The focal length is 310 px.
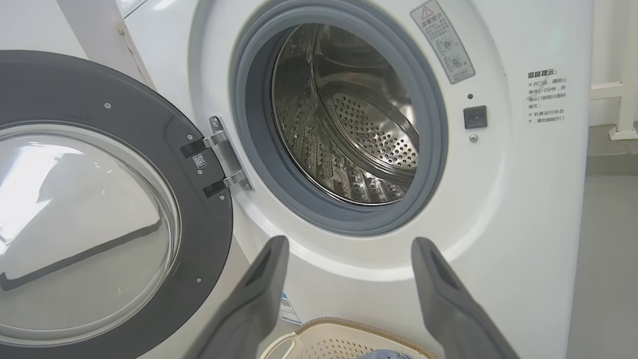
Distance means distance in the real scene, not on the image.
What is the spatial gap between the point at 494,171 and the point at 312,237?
0.31m

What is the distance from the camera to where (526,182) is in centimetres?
28.7

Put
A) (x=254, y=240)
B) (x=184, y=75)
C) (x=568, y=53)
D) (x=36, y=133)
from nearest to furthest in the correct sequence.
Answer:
(x=568, y=53)
(x=36, y=133)
(x=184, y=75)
(x=254, y=240)

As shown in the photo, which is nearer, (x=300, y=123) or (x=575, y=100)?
(x=575, y=100)

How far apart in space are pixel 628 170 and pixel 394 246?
83.3 centimetres

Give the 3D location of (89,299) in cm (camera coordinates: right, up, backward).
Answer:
(-32.6, -17.0, -44.8)

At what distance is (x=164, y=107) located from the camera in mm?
452

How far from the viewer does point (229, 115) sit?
0.49m

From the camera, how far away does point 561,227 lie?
0.29 m

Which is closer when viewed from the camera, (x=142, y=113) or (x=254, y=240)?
(x=142, y=113)

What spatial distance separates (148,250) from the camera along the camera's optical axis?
0.47m

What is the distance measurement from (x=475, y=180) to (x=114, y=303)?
0.52m

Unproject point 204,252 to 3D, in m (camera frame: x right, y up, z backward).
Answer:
(-0.186, -0.120, -0.514)

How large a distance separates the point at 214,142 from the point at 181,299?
258 millimetres

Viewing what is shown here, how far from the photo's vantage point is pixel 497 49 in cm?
25.2

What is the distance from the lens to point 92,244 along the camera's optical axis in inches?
17.08

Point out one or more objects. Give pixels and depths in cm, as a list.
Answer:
- white rail (632, 94): 77.6 cm

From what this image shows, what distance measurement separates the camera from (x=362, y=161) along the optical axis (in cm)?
74.6
